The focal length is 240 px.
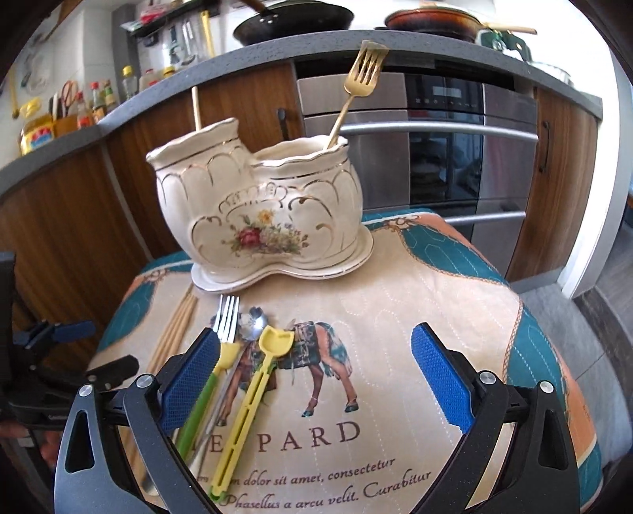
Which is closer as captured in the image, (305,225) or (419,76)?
(305,225)

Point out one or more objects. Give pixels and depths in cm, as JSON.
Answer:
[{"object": "steel oven", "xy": [447, 150], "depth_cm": 42.4}, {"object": "wooden stick", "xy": [196, 107], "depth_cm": 18.5}, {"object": "steel spoon", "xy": [253, 320], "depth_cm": 19.6}, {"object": "gold fork", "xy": [362, 75], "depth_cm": 16.7}, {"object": "printed cloth", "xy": [415, 316], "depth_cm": 17.4}, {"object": "cream ceramic two-pot utensil holder", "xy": [261, 210], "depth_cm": 17.4}]

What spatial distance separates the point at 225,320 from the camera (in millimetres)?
195

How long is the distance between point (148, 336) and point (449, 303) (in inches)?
11.10

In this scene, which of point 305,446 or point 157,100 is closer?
point 305,446

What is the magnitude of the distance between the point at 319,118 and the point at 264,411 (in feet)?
1.457

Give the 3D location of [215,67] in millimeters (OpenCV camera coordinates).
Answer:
(-176, -339, 296)

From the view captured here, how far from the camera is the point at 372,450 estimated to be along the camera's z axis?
0.338 feet

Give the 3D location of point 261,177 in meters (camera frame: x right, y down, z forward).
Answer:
(-0.040, -0.061, 0.167)

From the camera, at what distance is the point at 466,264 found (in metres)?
0.206

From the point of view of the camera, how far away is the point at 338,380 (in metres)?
0.146

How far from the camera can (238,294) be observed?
22.5 cm

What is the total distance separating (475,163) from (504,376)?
19.65 inches

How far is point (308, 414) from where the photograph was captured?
12.9 cm

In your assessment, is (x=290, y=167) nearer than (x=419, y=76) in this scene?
Yes

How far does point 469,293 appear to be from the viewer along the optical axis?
17.9cm

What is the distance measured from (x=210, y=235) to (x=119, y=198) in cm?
50.9

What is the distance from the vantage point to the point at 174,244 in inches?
21.43
